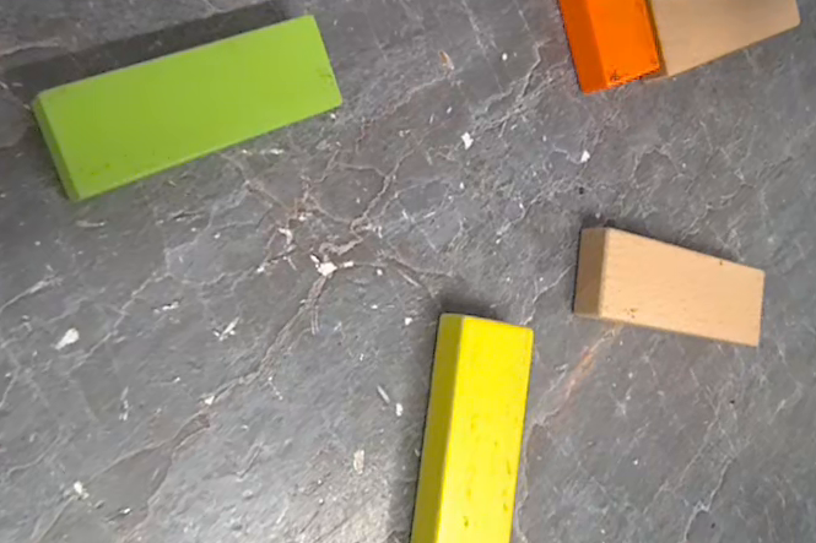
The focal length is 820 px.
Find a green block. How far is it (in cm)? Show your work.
Position in the image: (140, 120)
Edge pixels: (49, 150), (326, 57)
Size in pixels = √((326 - 49)² + (150 - 57)²) = 292 px
Actual size ≈ 7.4 cm
Distance from the camera = focal length × actual size / size in pixels = 820 × 7.4 / 292 = 20.8 cm
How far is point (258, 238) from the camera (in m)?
0.227
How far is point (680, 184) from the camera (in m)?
0.325
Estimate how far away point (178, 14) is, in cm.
21.7
